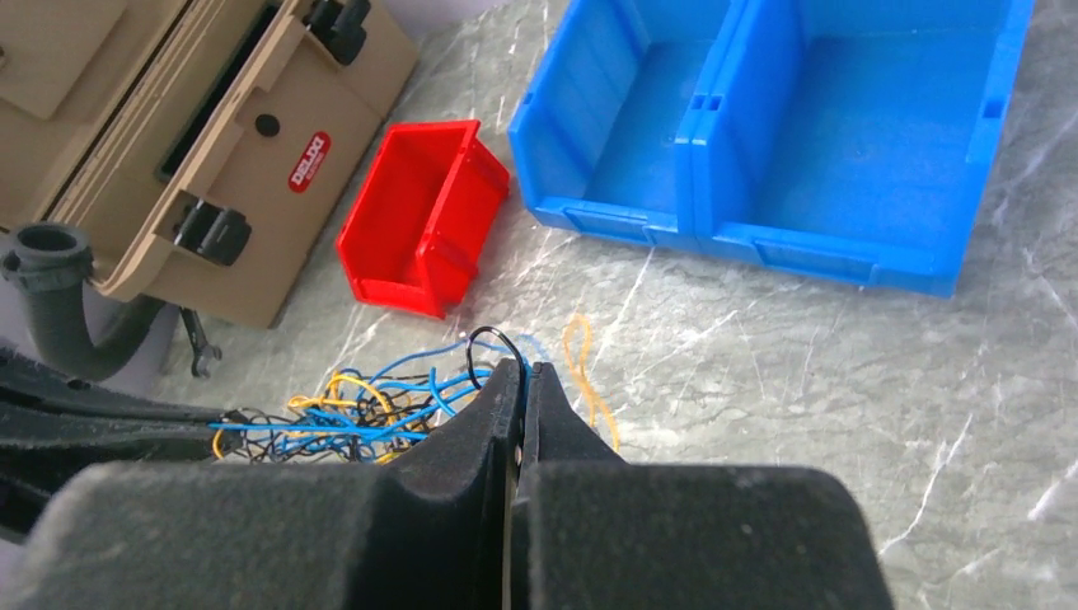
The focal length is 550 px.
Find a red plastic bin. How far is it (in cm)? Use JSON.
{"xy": [443, 209], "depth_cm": 48.2}
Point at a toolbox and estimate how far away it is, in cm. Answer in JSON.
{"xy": [196, 108], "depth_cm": 69.8}
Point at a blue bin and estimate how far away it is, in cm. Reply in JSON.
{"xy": [615, 101], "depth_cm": 51.7}
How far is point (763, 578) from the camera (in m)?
0.029
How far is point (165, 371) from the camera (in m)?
0.734
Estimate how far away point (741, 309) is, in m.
0.403
